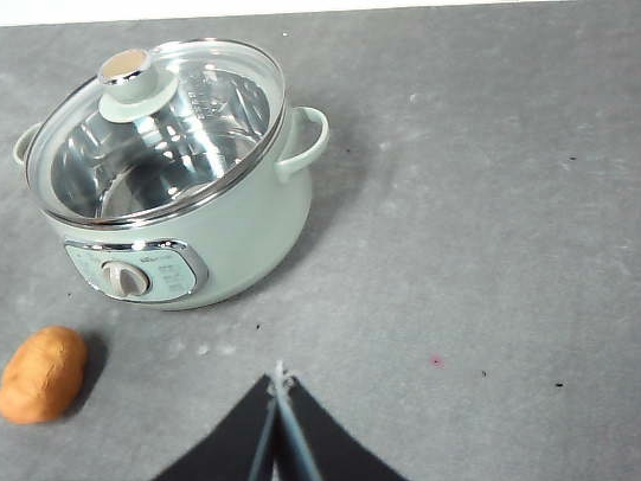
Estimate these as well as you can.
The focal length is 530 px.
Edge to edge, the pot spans 235 mm.
